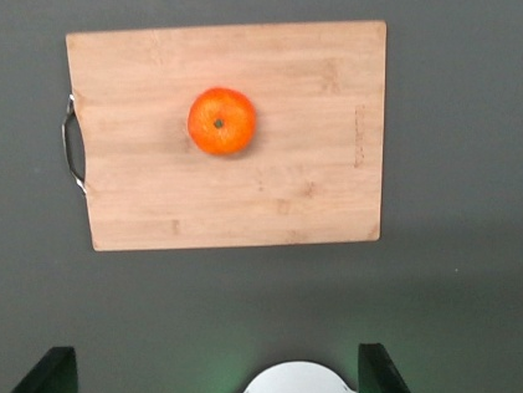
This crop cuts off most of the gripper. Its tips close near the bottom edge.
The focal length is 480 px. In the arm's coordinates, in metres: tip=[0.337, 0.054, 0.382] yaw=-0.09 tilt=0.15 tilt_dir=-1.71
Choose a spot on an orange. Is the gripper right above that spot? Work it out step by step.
Orange: pixel (222, 117)
Where the gripper would land: (242, 170)
Gap right in the image ≈ -0.016 m
Gap up in the image ≈ 0.063 m
Image right, in the arm's axes = (cos(yaw), sin(yaw)) = (cos(-0.09), sin(-0.09)) = (0.996, -0.090)
Image up, in the arm's axes = (-sin(yaw), cos(yaw)) = (0.090, 0.996)
Move = gap right × image right + gap up × image up = -0.016 × (0.996, -0.090) + 0.063 × (0.090, 0.996) = (-0.010, 0.064) m
Goal = tip + move = (0.337, 0.054) + (-0.010, 0.064) = (0.327, 0.118) m
Length of the move = √((-0.010)² + 0.064²) = 0.065 m
Lined up (within 0.02 m)? 0.065 ≥ 0.02, so no
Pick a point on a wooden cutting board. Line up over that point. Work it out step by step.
Wooden cutting board: pixel (304, 183)
Where the gripper would land: (242, 170)
Gap right in the image ≈ 0.070 m
Gap up in the image ≈ -0.016 m
Image right, in the arm's axes = (cos(yaw), sin(yaw)) = (cos(-0.09), sin(-0.09)) = (0.996, -0.090)
Image up, in the arm's axes = (-sin(yaw), cos(yaw)) = (0.090, 0.996)
Move = gap right × image right + gap up × image up = 0.070 × (0.996, -0.090) + (-0.016) × (0.090, 0.996) = (0.068, -0.022) m
Goal = tip + move = (0.337, 0.054) + (0.068, -0.022) = (0.405, 0.032) m
Length of the move = √(0.068² + (-0.022)²) = 0.071 m
Lined up before moving (within 0.02 m)? 0.071 ≥ 0.02, so no
